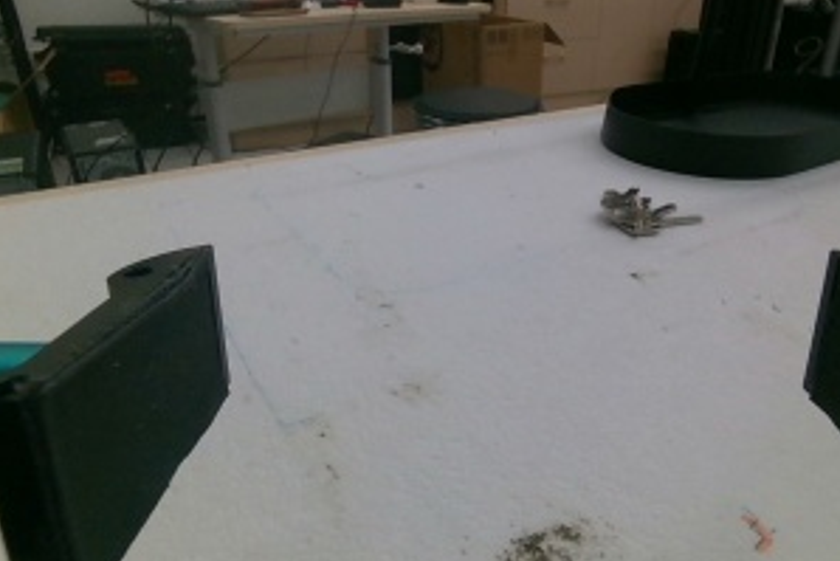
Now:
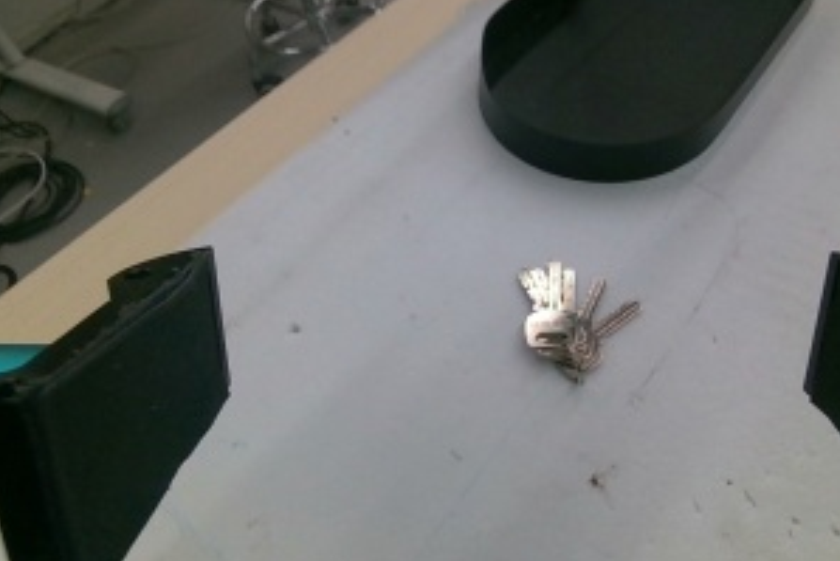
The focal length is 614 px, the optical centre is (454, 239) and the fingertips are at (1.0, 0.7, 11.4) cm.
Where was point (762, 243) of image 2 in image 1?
[822, 215]
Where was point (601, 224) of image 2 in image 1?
[681, 189]
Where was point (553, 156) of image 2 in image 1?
[650, 148]
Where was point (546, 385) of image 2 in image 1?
[610, 234]
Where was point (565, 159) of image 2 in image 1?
[659, 149]
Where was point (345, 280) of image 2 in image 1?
[466, 177]
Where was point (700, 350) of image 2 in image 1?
[750, 244]
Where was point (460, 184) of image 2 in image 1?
[573, 160]
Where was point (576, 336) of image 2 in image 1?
[641, 205]
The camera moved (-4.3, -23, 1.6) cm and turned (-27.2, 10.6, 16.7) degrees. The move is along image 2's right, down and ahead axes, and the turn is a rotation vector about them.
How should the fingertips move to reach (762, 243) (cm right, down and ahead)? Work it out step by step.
In image 1: (822, 215)
Lens distortion: small
With the camera's turn undone = (822, 215) rotated by (27.2, -10.6, -16.7) degrees = (663, -192)
Parallax in y = -192 - 243 = -435 px
Pixels from centre = -192 - 239 = -431 px
Depth = (focal length * move down - pixels from centre * move ahead) / parallax = (614 * (-23) - (-431) * 1.6) / (-435) = (-14122 - (-689.6)) / (-435) = -13432.4 / (-435) = 30.9 cm
Right of the camera ≈ 15.7 cm
Down from the camera ≈ 0.2 cm
From the fingertips = (right, down, depth) - fingertips = (15.7, 0.2, 30.9) - (1.0, 0.7, 11.4) = (14.7, -0.5, 19.5) cm
Is that point where the fingertips would close? no
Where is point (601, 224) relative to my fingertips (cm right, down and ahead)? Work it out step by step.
In image 1: (681, 189)
Lens distortion: small
With the camera's turn undone = (681, 189) rotated by (27.2, -10.6, -16.7) degrees = (515, -188)
Parallax in y = -188 - 224 = -412 px
Pixels from centre = -188 - 239 = -427 px
Depth = (focal length * move down - pixels from centre * move ahead) / parallax = (614 * (-23) - (-427) * 1.6) / (-412) = (-14122 - (-683.2)) / (-412) = -13438.8 / (-412) = 32.6 cm
Right of the camera = (x - centre x) * depth / focal length = (601 - 454) * 32.6 / 614 = 7.8 cm
Down from the camera = (y - centre y) * depth / focal length = (224 - 239) * 32.6 / 614 = -0.8 cm
From the fingertips = (right, down, depth) - fingertips = (7.8, -0.8, 32.6) - (1.0, 0.7, 11.4) = (6.8, -1.5, 21.2) cm
Is that point where the fingertips would close? no
